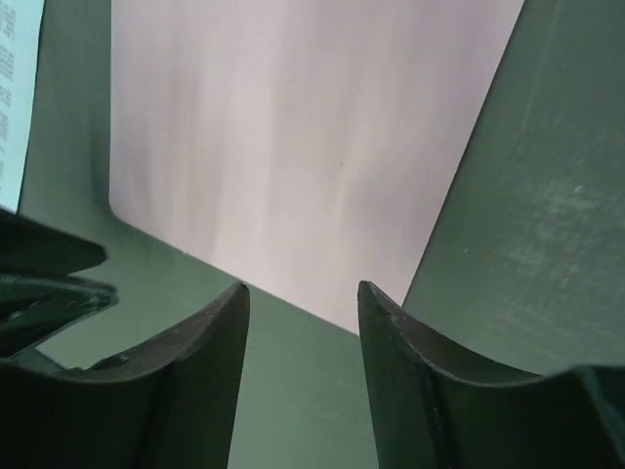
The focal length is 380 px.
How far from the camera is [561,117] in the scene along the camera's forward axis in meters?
0.152

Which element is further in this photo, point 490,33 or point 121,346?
point 121,346

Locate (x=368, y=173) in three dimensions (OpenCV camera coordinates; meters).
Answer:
(0.028, -0.032, 0.192)

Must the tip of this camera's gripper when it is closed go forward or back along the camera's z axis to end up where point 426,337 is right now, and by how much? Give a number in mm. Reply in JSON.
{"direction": "back", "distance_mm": 57}

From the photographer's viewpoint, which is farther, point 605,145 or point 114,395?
point 605,145

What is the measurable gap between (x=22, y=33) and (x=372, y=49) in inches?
9.93

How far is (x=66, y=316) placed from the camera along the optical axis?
222mm

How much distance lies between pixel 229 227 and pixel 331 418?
0.143 m

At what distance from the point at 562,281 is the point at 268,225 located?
0.152 metres

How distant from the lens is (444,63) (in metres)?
0.163

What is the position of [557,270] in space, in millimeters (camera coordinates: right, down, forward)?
(110, 14, 170)

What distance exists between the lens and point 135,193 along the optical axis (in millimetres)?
266

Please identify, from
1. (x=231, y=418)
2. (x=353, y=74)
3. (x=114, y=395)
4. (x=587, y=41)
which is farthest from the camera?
(x=353, y=74)

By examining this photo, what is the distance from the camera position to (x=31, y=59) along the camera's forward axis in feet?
0.878

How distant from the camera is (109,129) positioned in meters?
0.258

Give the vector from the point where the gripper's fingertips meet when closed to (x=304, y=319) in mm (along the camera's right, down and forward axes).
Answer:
(-1, 30, 88)

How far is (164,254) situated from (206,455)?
206mm

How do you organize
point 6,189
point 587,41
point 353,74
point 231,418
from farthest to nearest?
point 6,189 > point 353,74 > point 587,41 > point 231,418

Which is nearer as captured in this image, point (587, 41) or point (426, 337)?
point (426, 337)

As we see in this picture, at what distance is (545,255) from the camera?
0.170 m

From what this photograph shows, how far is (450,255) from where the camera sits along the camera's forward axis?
0.615 ft

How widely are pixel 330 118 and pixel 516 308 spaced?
0.129 m

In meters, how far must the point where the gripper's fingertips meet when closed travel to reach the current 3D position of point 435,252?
0.078

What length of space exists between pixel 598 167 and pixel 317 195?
0.410ft

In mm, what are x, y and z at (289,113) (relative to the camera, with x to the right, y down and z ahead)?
(-12, -65, 200)

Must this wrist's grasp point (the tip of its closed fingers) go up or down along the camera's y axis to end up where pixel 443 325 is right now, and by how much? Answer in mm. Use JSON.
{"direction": "down", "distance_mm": 26}

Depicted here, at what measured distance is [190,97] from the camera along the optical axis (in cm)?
22.3
